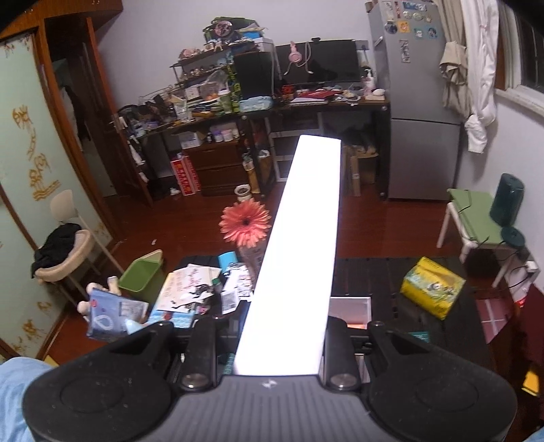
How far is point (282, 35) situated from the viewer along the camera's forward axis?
56.33 inches

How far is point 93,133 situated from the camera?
7.331ft

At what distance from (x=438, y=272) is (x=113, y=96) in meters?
3.084

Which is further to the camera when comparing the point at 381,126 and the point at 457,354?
the point at 381,126

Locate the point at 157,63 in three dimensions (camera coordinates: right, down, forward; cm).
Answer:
(-105.8, -171.4, 172.3)

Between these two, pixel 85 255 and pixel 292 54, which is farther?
pixel 292 54

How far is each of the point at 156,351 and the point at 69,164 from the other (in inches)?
84.34

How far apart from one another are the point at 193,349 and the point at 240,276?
639mm

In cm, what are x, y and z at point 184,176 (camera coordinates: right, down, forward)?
(-81.0, -66.3, 223.6)

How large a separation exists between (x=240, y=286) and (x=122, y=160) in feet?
7.787

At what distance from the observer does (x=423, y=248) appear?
1315mm

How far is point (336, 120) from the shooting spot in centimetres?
185.4

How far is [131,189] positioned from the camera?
252.0 centimetres

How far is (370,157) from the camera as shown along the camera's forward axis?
1.671 metres

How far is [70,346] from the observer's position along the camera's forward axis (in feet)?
3.919

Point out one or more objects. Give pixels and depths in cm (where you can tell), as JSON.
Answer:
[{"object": "yellow packet", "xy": [431, 285], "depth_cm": 49.1}, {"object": "lid", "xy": [303, 238]}]

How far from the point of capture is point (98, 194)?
170.3 centimetres

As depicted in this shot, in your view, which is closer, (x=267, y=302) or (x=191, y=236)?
(x=267, y=302)
